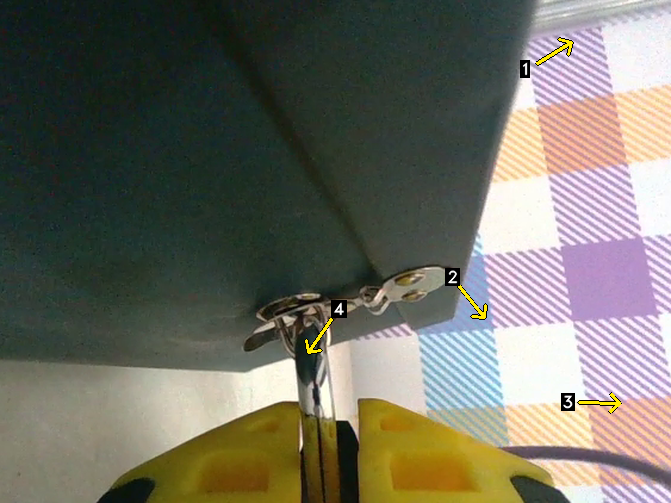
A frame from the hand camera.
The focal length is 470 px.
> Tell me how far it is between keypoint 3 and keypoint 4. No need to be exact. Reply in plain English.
Best guess: 57 centimetres.
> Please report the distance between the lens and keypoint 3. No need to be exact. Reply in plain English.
Maybe 52 centimetres.
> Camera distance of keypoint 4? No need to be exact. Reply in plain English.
Looks like 7 centimetres.
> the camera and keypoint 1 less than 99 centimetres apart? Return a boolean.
true
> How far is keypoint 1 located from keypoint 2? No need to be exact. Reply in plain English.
My estimate is 36 centimetres.
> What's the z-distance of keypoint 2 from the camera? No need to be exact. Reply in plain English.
Roughly 56 centimetres from the viewpoint.
